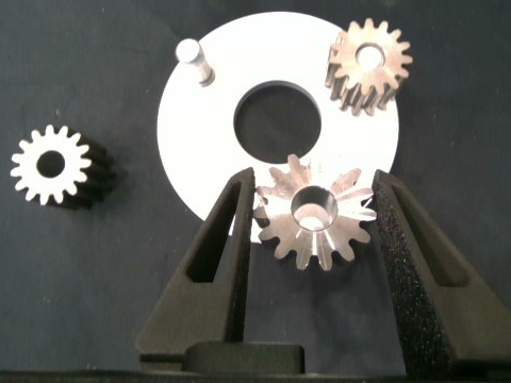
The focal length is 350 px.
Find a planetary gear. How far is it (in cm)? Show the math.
Location: (63, 171)
Opposite edges: (58, 205), (67, 127)
Apparent span = sqrt((67 - 58)^2 + (205 - 127)^2) = 79 px
Physical span: about 4.2 cm
Distance = focal length * physical span / apparent span = 350 * 4.2 / 79 = 18.6 cm
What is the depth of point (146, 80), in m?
0.209
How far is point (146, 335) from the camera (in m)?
0.065
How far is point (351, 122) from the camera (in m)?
0.195
